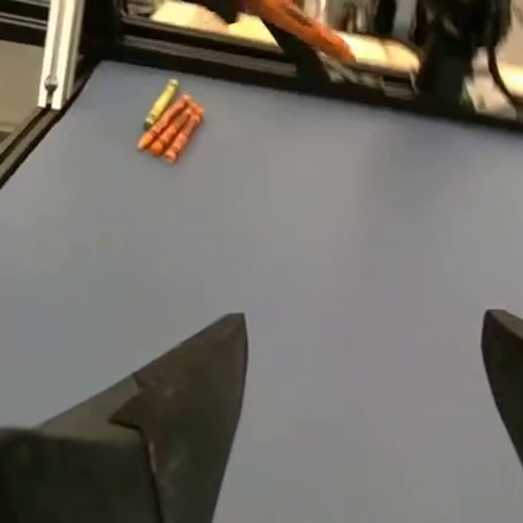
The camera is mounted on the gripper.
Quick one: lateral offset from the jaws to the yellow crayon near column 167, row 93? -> 5.9in left
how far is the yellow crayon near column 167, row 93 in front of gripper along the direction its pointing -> 14.4in
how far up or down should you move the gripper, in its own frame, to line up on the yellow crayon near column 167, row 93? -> 1.8in up
